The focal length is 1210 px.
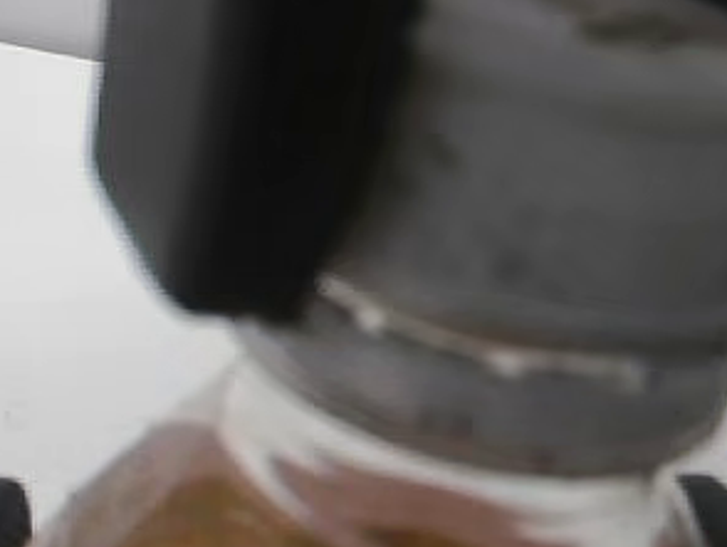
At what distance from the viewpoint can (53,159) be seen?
55.8 centimetres

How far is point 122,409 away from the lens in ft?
1.27

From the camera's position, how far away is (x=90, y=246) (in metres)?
0.48

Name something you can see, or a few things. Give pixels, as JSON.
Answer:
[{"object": "cap", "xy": [574, 189]}]

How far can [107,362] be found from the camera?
0.41m
